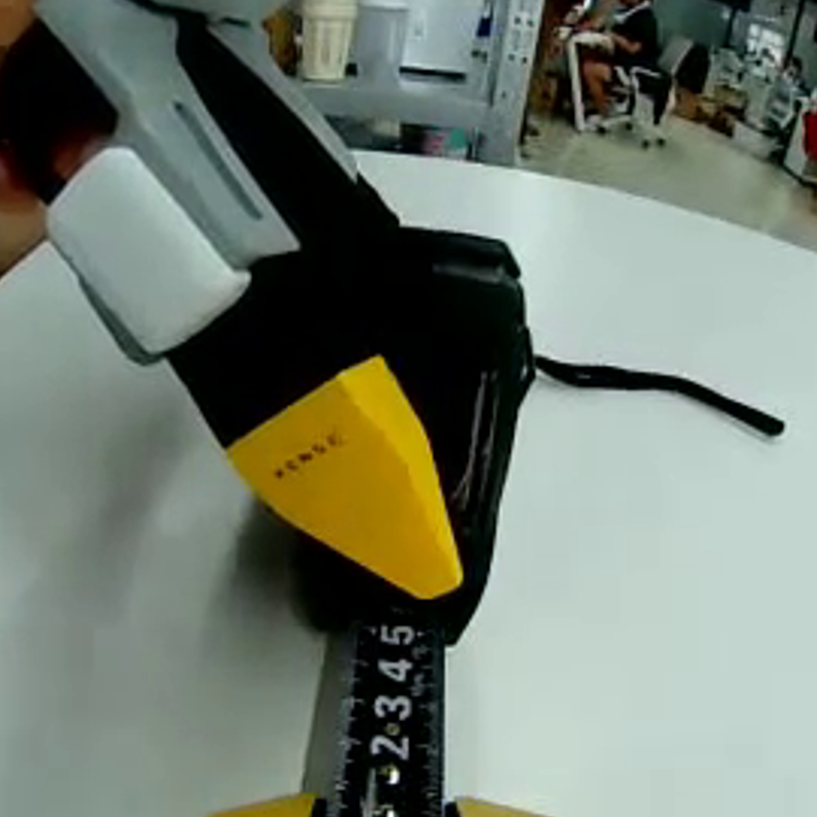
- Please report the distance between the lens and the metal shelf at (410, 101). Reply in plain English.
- The distance between the lens and the metal shelf at (410, 101) is 795 millimeters.
